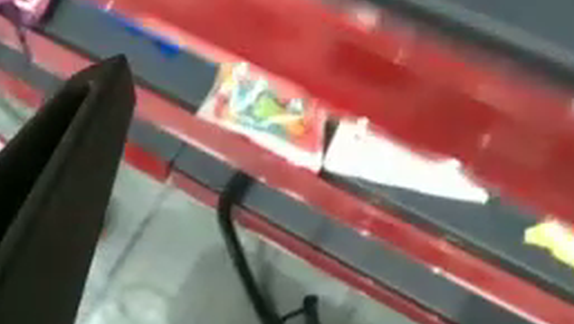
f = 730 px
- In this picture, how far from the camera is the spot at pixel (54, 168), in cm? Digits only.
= 10.1
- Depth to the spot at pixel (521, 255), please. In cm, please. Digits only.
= 55.9
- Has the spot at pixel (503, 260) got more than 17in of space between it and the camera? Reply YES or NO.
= YES.
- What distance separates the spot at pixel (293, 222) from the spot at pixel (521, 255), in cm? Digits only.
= 52.1
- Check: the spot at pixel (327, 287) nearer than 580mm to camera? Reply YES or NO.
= NO.
